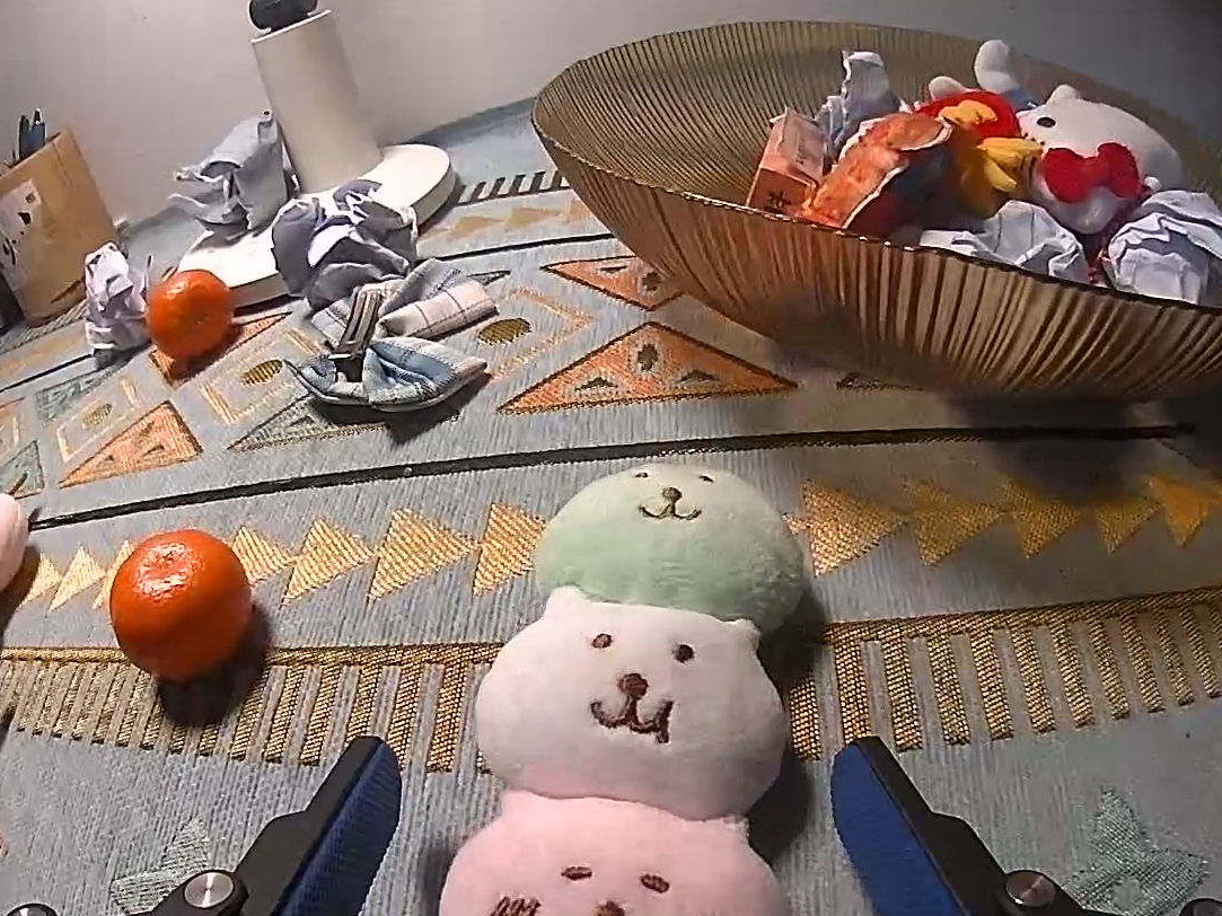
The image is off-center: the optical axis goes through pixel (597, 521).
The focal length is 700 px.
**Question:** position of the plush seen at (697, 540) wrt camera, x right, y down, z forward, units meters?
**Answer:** (0.017, -0.004, 0.128)

